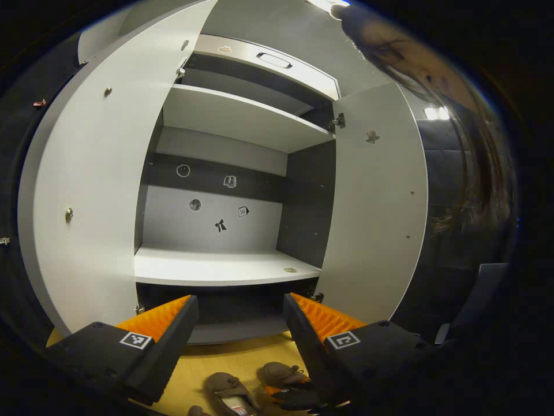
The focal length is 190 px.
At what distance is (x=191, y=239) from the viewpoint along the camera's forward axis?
54.4cm

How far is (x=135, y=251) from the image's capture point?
0.36 m

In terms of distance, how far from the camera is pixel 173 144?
50.8cm

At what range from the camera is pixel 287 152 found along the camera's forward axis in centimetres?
73.6

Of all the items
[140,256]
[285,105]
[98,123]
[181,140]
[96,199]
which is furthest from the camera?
[285,105]

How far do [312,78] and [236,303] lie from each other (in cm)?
90.3

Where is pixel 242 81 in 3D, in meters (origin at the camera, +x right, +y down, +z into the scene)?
(-0.084, -0.472, 0.464)

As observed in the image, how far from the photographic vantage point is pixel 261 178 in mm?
679

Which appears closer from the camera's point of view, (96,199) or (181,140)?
(96,199)

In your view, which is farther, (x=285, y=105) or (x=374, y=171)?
(x=285, y=105)

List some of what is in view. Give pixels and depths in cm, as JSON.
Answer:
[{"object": "grey shoe cabinet", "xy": [219, 268], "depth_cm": 40.1}, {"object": "pale shelf", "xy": [242, 118], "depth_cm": 47.2}]

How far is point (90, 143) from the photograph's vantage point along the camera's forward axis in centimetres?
6.9

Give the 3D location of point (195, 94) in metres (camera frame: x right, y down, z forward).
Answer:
(-0.175, -0.313, 0.332)

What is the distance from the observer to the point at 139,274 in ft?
0.83

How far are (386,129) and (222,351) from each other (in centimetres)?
83.1

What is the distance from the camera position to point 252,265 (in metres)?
0.47

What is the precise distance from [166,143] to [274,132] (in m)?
0.36

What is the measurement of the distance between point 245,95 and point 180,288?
0.82 meters
